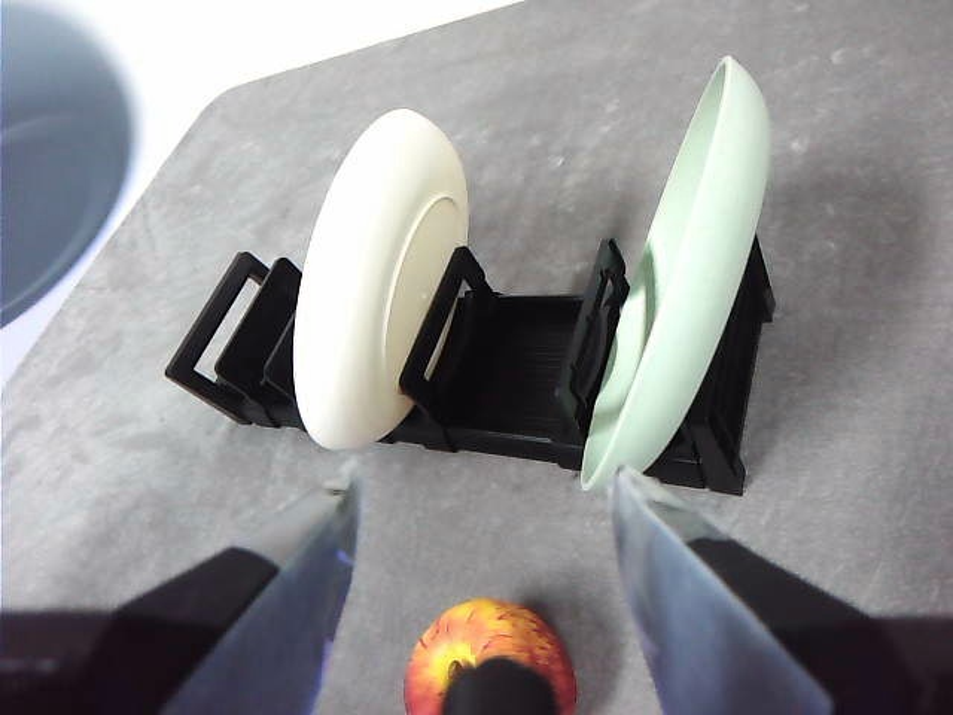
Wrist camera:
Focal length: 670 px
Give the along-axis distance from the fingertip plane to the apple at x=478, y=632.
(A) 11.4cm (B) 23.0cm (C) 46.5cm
(A) 11.4cm
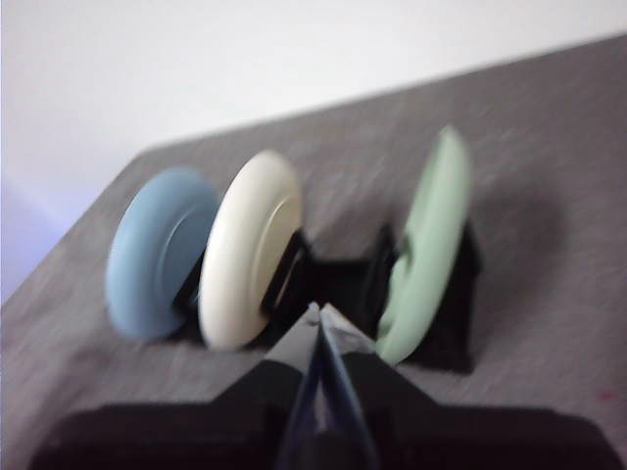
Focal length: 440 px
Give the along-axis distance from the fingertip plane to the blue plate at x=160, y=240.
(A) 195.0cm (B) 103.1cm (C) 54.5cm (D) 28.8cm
(D) 28.8cm
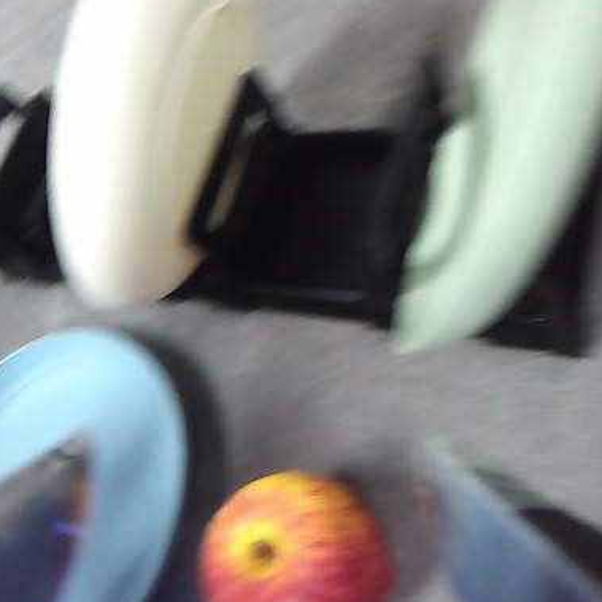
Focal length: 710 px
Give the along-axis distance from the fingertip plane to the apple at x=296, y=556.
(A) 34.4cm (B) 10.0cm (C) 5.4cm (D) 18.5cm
(B) 10.0cm
